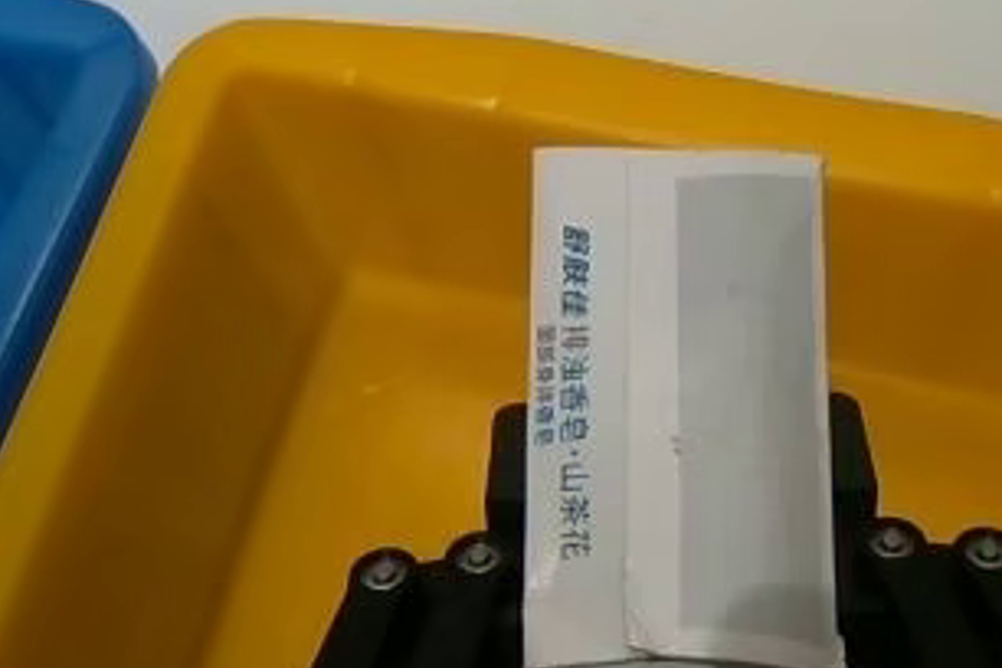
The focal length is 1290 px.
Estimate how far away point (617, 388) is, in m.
0.151
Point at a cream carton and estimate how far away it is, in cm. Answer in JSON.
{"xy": [682, 424], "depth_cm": 14.9}
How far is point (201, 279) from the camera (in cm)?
20.3
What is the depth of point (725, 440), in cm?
14.8
